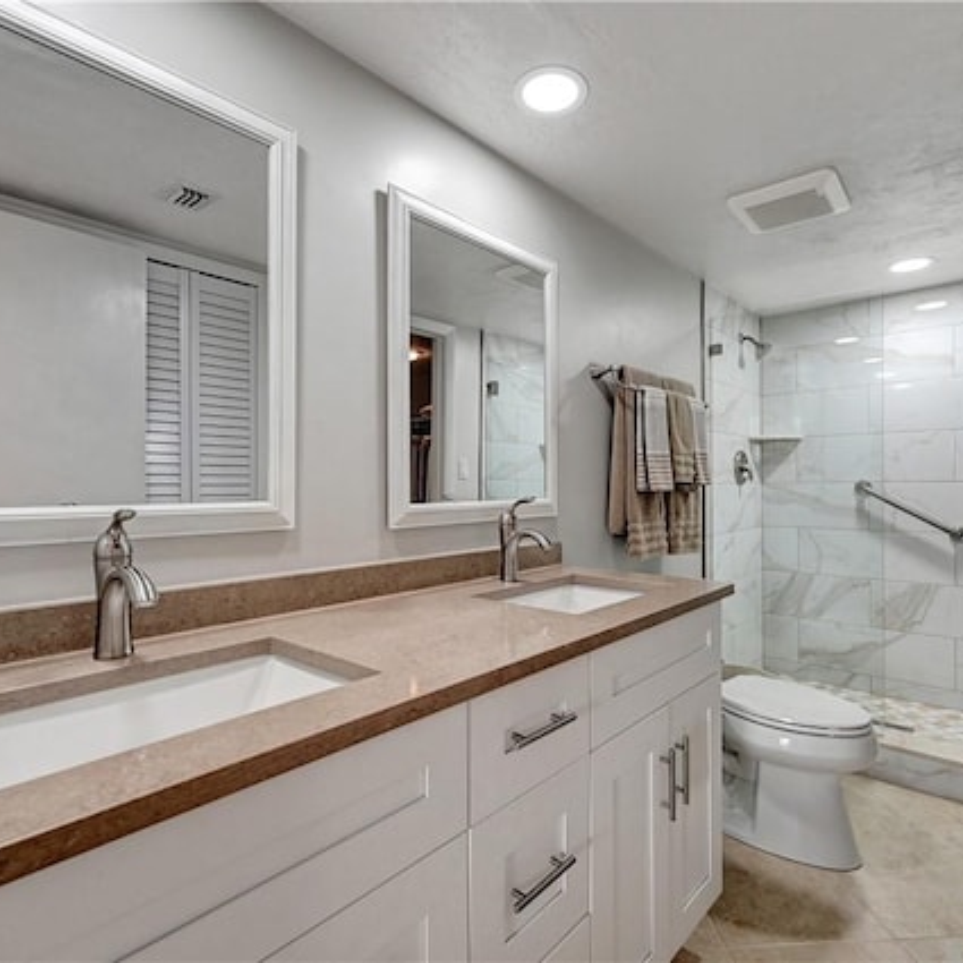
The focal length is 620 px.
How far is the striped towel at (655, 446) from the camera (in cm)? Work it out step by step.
Endpoints: (655, 387), (655, 492)
Physical size: about 37.4 cm
Size in the image = 492 - 387 = 105 px
Depth = focal length * physical size / size in the image = 620 * 37.4 / 105 = 220.8 cm
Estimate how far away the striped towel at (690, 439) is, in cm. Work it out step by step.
Endpoints: (685, 394), (691, 484)
Physical size: about 35.1 cm
Size in the image = sqrt((691 - 685)^2 + (484 - 394)^2) = 90 px
Depth = focal length * physical size / size in the image = 620 * 35.1 / 90 = 241.8 cm
